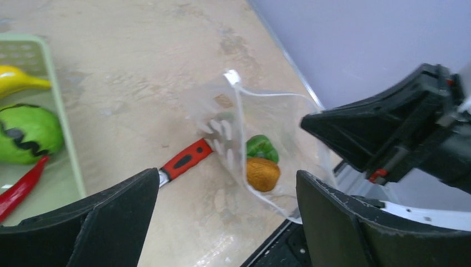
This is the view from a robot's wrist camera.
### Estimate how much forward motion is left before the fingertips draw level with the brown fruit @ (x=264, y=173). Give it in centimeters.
12.2 cm

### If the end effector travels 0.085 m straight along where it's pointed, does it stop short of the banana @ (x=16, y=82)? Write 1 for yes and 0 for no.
1

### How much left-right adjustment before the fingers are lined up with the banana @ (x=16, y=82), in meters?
left 0.298 m

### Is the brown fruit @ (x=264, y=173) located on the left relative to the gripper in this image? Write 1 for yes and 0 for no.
0

